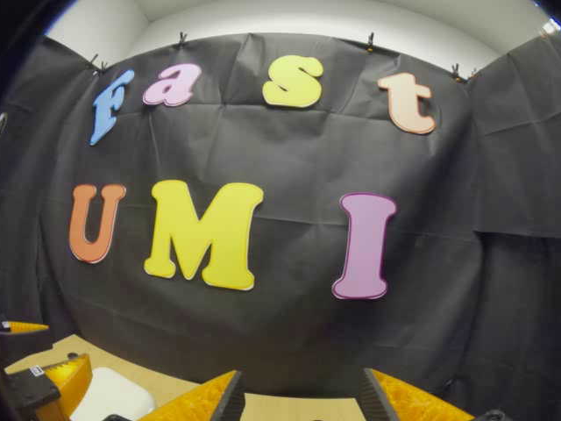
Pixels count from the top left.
Input: Estimate depth: the spot at (483, 134). In mm, please.
Output: Estimated at 840 mm.
Input: Can you measure the spot at (200, 187) to the spot at (425, 217) in mm?
Output: ~685 mm
Input: Tell me the distance from the viewpoint to the spot at (425, 217). In mm, please.
Output: It's 778 mm away.
Input: How far away from the viewer does the spot at (417, 254) sit in mm?
Output: 758 mm, roughly.
